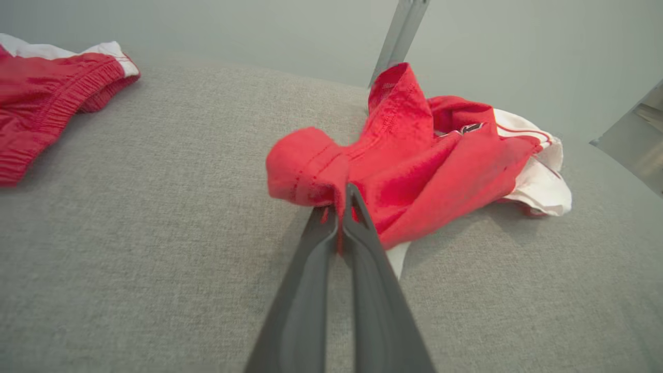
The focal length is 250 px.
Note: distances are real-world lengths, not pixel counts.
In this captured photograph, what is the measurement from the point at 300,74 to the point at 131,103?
0.485 meters

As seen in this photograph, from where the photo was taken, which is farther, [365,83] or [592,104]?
[592,104]

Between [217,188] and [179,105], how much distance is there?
0.116 meters

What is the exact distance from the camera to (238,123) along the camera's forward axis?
0.802ft

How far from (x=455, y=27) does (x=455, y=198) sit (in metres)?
0.658

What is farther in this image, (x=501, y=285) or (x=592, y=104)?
(x=592, y=104)

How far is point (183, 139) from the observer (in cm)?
21.3

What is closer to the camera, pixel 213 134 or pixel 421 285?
pixel 421 285

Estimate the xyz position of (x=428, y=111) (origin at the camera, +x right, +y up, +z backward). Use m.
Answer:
(0.096, 0.067, -0.251)

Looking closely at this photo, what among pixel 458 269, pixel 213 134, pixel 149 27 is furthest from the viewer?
pixel 149 27

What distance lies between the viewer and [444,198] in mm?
145

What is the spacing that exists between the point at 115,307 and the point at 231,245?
0.212ft

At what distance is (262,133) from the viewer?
242mm

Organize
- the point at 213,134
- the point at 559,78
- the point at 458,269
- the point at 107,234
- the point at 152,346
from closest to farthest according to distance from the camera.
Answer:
the point at 152,346 → the point at 107,234 → the point at 458,269 → the point at 213,134 → the point at 559,78

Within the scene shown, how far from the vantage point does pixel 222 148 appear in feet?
0.707

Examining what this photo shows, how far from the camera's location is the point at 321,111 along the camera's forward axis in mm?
297

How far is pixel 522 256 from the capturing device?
214mm

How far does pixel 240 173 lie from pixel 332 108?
155 mm

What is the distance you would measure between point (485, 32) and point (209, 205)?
2.554 feet

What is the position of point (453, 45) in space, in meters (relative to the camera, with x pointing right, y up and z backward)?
(0.321, 0.350, -0.655)

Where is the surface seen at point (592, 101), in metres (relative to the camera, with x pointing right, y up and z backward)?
(0.904, 0.266, -0.832)

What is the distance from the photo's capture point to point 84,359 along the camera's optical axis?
11.0 cm

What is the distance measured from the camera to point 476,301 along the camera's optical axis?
0.177 metres
